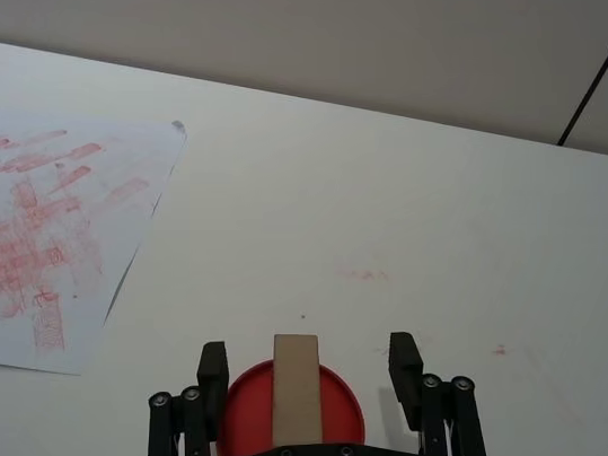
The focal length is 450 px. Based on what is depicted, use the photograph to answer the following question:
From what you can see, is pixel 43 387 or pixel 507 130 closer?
pixel 43 387

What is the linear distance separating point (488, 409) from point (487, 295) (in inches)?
2.86

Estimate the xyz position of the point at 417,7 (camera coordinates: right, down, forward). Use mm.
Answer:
(83, -162, 329)

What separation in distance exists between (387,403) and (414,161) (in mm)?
200

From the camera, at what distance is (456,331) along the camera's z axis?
0.243 metres

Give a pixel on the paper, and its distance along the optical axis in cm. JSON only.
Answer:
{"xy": [16, 251], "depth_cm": 25.1}

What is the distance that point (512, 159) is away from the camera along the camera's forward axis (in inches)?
14.21

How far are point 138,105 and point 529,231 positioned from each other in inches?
12.48

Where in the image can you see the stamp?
(298, 387)

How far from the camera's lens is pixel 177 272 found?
0.254 meters

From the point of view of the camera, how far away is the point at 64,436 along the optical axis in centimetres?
18.5

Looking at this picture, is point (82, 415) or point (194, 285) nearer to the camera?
point (82, 415)

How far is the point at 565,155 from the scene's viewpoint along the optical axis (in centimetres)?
37.0

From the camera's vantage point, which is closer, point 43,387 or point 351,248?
point 43,387

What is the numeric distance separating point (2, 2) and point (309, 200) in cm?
34.1

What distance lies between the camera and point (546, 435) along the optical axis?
8.08 inches

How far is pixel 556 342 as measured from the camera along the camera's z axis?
0.797 feet

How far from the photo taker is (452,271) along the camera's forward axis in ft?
0.899

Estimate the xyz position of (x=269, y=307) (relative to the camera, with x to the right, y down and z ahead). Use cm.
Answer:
(-1.9, 4.4, 24.3)
